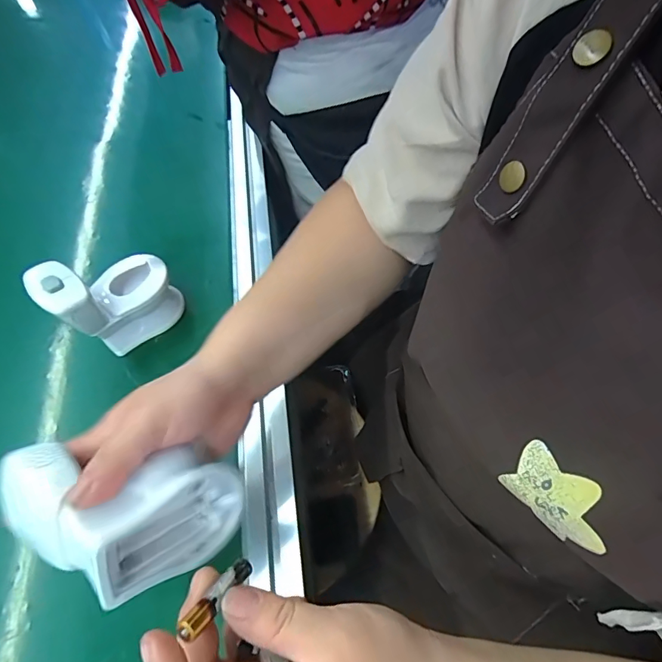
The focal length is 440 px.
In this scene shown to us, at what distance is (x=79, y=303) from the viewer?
38.3cm

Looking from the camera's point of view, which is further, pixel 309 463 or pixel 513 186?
pixel 309 463

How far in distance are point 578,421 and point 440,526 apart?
0.637 ft

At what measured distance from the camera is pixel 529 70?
0.717 feet

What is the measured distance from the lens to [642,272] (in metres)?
0.194

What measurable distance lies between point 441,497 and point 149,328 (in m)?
0.323

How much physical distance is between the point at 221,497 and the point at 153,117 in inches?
43.74

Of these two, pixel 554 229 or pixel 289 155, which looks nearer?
pixel 554 229

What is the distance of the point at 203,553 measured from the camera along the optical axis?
0.267m

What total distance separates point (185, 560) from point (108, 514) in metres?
0.055

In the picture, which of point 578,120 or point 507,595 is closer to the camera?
point 578,120

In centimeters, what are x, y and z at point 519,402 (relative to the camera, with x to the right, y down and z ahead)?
(11.3, 4.3, 25.6)

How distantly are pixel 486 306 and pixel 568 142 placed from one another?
9.5 cm

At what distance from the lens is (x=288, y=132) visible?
0.538 m

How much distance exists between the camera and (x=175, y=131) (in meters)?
1.134

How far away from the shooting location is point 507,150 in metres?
0.230

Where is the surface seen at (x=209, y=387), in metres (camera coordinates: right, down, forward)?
(-0.077, 0.036, 0.286)

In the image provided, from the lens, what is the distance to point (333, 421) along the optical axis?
1.938 feet

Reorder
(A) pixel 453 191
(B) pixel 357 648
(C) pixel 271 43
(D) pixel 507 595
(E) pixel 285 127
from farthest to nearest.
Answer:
1. (E) pixel 285 127
2. (C) pixel 271 43
3. (D) pixel 507 595
4. (A) pixel 453 191
5. (B) pixel 357 648

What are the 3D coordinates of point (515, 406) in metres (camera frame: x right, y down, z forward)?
(0.112, 0.046, 0.260)

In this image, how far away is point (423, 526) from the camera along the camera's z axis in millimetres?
399

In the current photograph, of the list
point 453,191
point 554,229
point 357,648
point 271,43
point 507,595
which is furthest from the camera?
point 271,43

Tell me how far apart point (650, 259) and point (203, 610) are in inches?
9.92
